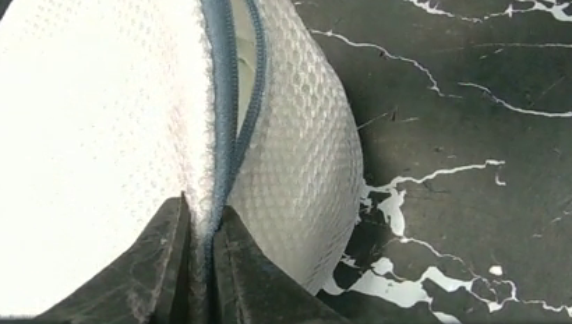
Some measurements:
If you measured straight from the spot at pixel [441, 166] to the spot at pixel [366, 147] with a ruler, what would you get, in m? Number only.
0.03
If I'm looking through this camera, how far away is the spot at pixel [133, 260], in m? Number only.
0.10
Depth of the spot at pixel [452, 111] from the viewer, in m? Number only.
0.26
